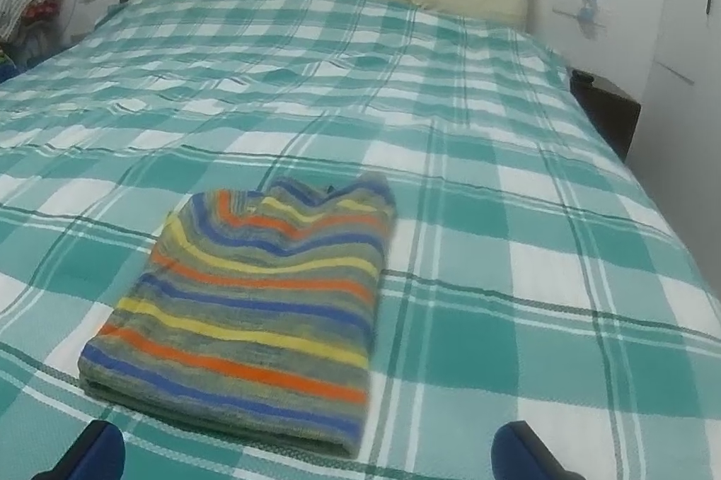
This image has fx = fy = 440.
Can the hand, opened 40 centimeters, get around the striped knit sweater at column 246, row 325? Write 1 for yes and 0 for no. 1
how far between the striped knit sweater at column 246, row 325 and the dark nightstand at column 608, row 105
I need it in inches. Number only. 60.2
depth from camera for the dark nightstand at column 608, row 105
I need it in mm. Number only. 1122
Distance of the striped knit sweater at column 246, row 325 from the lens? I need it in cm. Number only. 29.3
